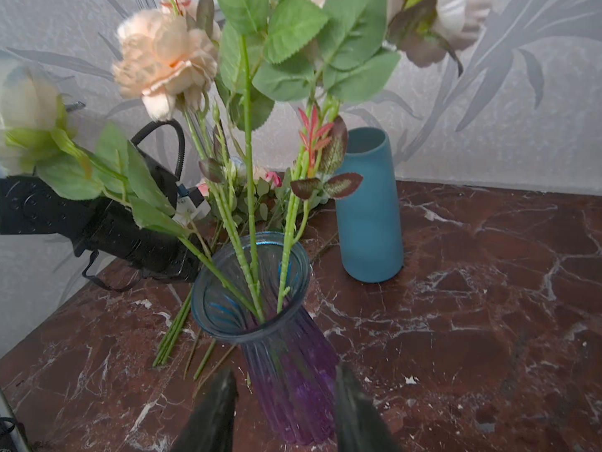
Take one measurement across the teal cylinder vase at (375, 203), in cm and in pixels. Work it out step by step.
Real size ~ 8.4 cm
Opposite edges: (336, 208), (398, 201)
Apparent size = sqrt((398 - 336)**2 + (208 - 201)**2) = 62 px
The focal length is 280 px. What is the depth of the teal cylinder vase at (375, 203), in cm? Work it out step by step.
Distance = focal length * real size / apparent size = 280 * 8.4 / 62 = 37.9 cm
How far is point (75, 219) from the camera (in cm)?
30.7
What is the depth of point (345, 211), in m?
0.396
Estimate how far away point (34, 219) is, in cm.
28.6
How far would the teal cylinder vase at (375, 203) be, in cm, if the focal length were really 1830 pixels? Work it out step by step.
Distance = focal length * real size / apparent size = 1830 * 8.4 / 62 = 247.9 cm
